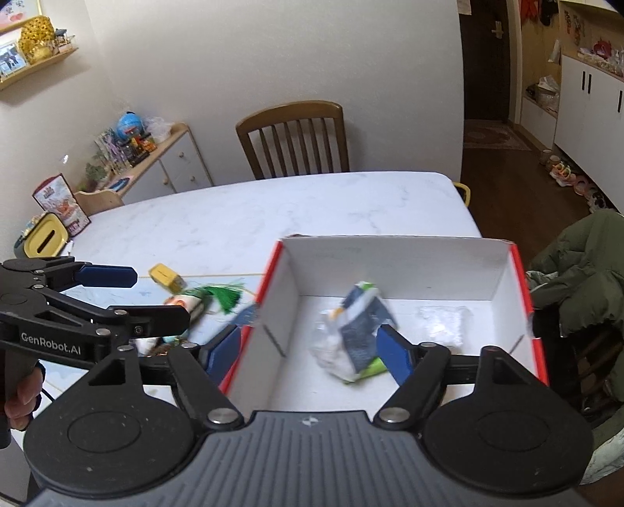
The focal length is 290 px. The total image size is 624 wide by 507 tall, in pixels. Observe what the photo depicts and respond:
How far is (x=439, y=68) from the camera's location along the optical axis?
3.013 ft

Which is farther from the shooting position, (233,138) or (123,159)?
(233,138)

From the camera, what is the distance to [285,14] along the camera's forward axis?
0.834 m

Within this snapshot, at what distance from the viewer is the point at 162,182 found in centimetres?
105.5

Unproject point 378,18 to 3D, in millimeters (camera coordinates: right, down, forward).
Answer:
(263, -928, 810)

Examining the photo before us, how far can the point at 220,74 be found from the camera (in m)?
1.039

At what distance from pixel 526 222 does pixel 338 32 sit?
143.3cm

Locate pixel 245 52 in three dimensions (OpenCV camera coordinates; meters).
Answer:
(-0.267, -0.861, 0.965)

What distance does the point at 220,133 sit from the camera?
4.112 feet

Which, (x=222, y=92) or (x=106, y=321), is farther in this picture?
(x=222, y=92)

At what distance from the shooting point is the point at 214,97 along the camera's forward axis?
1119 millimetres

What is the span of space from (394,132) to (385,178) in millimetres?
741

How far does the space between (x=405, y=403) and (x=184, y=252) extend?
567mm

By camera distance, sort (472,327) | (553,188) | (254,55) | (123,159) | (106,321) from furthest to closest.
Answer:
(553,188), (123,159), (254,55), (472,327), (106,321)

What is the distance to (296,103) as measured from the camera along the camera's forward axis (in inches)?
40.91

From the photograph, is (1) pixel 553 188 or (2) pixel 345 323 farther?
(1) pixel 553 188

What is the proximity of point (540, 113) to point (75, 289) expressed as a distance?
3149 mm

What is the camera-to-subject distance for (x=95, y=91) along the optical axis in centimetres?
93.3

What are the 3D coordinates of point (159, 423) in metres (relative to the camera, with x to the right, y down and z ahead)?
(-0.031, 0.034, 0.048)

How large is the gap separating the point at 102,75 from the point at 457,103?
1.691 meters

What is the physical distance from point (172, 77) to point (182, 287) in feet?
3.697

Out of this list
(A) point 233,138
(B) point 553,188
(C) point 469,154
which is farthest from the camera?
(C) point 469,154

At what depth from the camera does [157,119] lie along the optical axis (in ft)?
3.769
